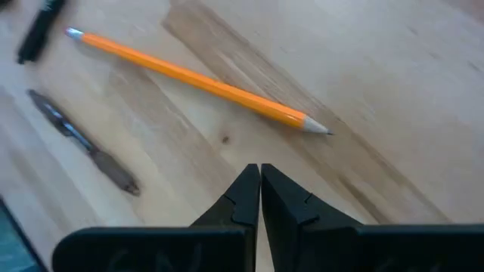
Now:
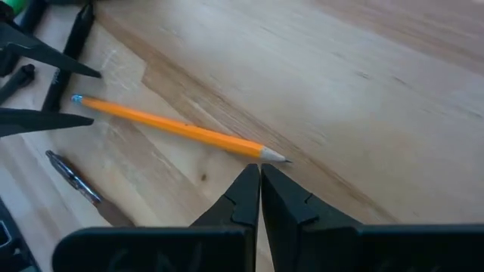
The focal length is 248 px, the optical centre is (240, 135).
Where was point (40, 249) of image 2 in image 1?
[12, 195]
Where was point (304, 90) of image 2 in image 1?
[361, 61]
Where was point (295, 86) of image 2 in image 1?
[352, 55]
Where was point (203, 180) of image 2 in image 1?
[224, 142]
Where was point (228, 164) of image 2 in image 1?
[258, 129]
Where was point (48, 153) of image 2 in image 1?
[29, 92]
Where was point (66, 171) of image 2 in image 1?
[53, 115]
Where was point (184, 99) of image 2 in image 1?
[214, 52]
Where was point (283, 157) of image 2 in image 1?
[326, 129]
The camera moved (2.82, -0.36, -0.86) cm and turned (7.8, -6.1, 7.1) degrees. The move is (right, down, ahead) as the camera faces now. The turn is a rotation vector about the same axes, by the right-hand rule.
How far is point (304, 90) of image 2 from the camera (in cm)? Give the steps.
Match in image 1: (361, 61)
Lens distortion: small
With the camera's turn undone = (361, 61) rotated by (-7.8, 6.1, -7.1) degrees = (382, 77)
Parallax in x = 382 - 304 = 78 px
Pixels from centre = 382 - 240 = 142 px
Depth = (focal length * move right - pixels from centre * move ahead) / parallax = (248 * 2.82 - 142 * (-0.86)) / 78 = (699.36 - (-122.12)) / 78 = 821.48 / 78 = 10.5 cm
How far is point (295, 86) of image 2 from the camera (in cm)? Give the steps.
Match in image 1: (352, 55)
Lens distortion: small
With the camera's turn undone = (352, 55) rotated by (-7.8, 6.1, -7.1) degrees = (371, 73)
Parallax in x = 371 - 295 = 76 px
Pixels from centre = 371 - 240 = 131 px
Depth = (focal length * move right - pixels from centre * move ahead) / parallax = (248 * 2.82 - 131 * (-0.86)) / 76 = (699.36 - (-112.66)) / 76 = 812.02 / 76 = 10.7 cm
